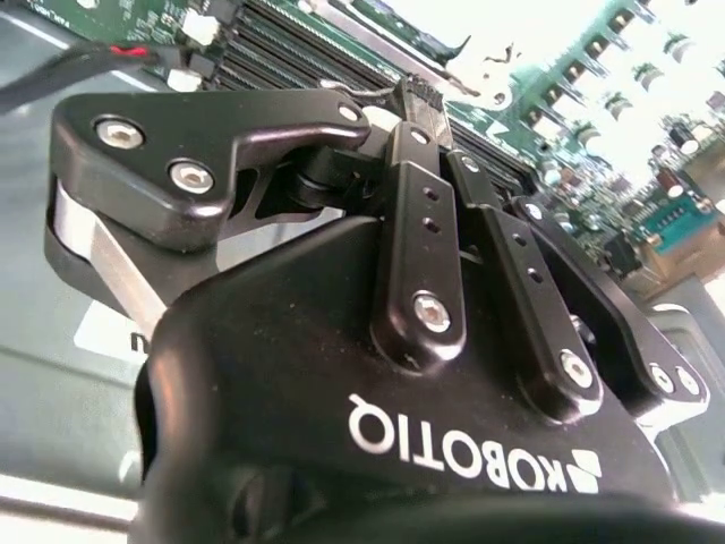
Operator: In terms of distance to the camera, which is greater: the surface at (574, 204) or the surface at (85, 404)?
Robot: The surface at (574, 204)
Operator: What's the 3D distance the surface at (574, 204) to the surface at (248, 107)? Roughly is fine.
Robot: About 0.17 meters
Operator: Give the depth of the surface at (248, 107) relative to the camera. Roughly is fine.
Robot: About 0.09 meters
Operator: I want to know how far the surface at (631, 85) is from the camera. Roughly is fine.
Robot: About 0.17 meters
